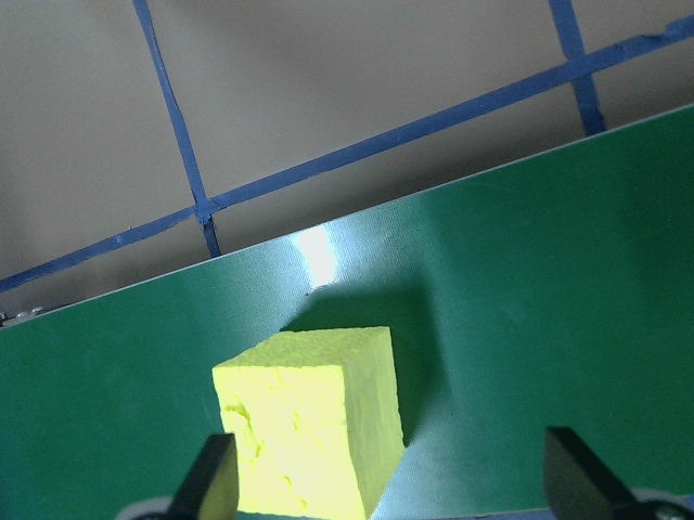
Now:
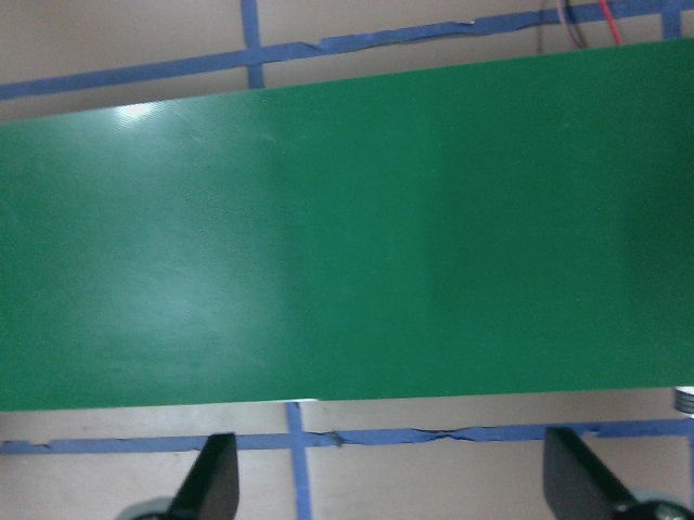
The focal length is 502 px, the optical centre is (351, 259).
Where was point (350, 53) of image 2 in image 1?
out of view
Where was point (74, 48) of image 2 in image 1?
[356, 110]
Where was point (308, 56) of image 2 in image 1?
[646, 49]
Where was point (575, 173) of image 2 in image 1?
out of view
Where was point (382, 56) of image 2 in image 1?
out of view
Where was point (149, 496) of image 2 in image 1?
out of view
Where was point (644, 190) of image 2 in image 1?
out of view
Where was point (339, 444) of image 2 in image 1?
out of view
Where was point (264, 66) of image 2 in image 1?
[588, 75]
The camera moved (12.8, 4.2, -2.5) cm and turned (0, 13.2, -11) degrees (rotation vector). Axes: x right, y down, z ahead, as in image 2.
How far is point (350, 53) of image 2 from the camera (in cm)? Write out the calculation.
Match in image 1: out of view, so can't triangulate
Estimated depth ≈ 29.7 cm
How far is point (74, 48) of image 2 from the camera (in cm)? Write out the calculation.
Match in image 1: (356, 110)
Lens distortion: small
With the camera's turn undone = (356, 110) rotated by (0, -13.2, 11) degrees = (269, 100)
Parallax in x = 269 − 74 = 195 px
Pixels from centre = 269 − 351 = -82 px
Depth = (focal length × move right − pixels from centre × move ahead) ÷ parallax = (502 × 12.8 − (-82) × (-2.5)) ÷ 195 = (6425.6 − 205) ÷ 195 = 6220.6 ÷ 195 = 31.9 cm
